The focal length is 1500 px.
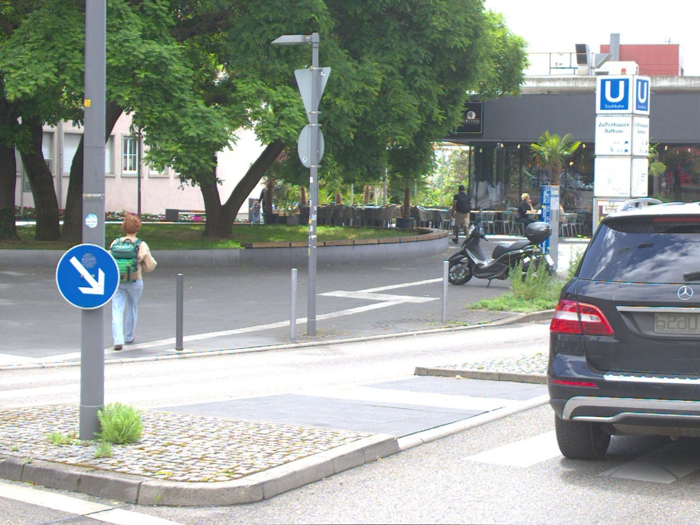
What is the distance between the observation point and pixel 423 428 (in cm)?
1161

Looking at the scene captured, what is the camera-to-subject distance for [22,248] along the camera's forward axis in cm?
3325

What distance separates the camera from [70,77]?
25.5m

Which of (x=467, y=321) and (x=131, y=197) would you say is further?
(x=131, y=197)

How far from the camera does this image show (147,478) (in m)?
8.70

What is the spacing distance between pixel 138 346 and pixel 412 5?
14129mm

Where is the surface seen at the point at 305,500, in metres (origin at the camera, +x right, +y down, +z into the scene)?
(-0.25, 1.35, 8.60)

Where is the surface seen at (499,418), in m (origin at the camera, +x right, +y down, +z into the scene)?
(1.23, 1.27, 12.31)

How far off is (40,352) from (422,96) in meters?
14.4

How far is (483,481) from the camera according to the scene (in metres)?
9.43

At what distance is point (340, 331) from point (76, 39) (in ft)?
26.1

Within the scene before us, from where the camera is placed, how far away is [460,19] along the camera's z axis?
3051cm

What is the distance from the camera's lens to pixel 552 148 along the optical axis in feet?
148

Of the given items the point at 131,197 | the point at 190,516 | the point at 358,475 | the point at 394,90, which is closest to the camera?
the point at 190,516

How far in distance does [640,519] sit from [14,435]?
434cm

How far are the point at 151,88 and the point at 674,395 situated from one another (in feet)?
61.0

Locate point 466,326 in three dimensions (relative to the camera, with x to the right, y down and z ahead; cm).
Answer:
(173, 94, 2224)

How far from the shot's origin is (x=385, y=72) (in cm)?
2919

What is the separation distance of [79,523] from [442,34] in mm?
23475

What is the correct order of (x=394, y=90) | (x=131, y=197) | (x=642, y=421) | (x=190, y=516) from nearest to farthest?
1. (x=190, y=516)
2. (x=642, y=421)
3. (x=394, y=90)
4. (x=131, y=197)

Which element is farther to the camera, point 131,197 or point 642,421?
point 131,197

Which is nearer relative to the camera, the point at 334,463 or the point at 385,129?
the point at 334,463

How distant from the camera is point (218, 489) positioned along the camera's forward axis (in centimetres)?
829
